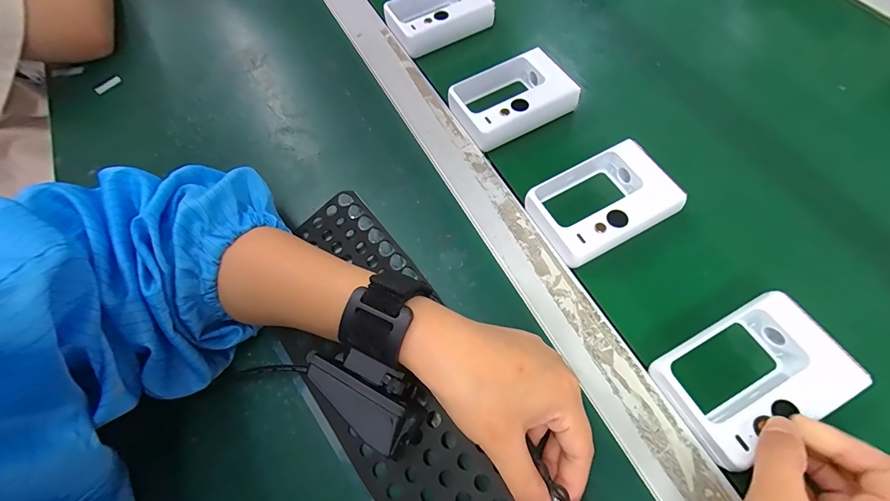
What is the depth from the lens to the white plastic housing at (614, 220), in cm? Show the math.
Edges: (543, 234), (661, 169)
Actual span parallel to the image plane ≈ 9.9 cm
Span in pixels = √((661 - 543)² + (234 - 169)²) = 135 px
Focal length ≈ 380 px
Depth = focal length · actual span / span in pixels = 380 · 9.9 / 135 = 27.9 cm
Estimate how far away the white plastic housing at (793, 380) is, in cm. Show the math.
Edges: (687, 425), (827, 332)
Actual span parallel to the image plane ≈ 10.0 cm
Span in pixels = √((827 - 687)² + (425 - 332)²) = 168 px
Depth = focal length · actual span / span in pixels = 380 · 10.0 / 168 = 22.6 cm
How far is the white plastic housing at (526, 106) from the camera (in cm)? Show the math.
Edges: (460, 124), (565, 73)
Actual span parallel to the image plane ≈ 10.1 cm
Span in pixels = √((565 - 460)² + (124 - 73)²) = 117 px
Depth = focal length · actual span / span in pixels = 380 · 10.1 / 117 = 32.8 cm
